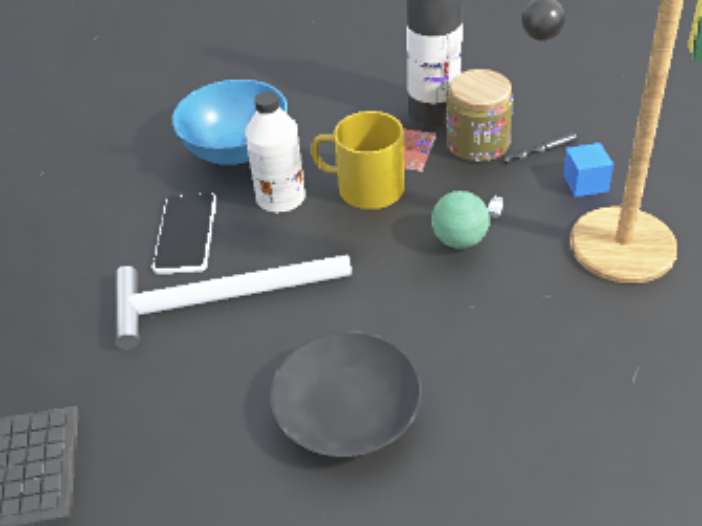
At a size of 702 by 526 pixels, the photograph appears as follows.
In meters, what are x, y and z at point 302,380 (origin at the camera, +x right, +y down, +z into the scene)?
(-0.052, 0.126, 0.971)

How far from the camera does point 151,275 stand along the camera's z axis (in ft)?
3.636

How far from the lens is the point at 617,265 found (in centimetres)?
105.7

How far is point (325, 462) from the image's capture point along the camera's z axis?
912mm

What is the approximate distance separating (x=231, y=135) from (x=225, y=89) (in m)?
0.070

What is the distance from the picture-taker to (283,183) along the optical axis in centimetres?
114.3

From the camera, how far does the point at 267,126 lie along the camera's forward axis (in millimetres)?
1090

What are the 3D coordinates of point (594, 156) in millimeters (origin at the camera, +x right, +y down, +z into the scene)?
(314, -138, 1148)

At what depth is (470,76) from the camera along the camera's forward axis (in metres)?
1.196

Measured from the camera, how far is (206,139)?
50.55 inches

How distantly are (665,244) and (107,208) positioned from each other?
0.721 m

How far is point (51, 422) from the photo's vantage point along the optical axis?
94.3 cm

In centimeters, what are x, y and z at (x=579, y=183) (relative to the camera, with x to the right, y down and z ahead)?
(29.4, -10.3, 114.8)

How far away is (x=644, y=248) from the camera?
107.3cm

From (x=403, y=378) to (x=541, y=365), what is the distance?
0.153 m
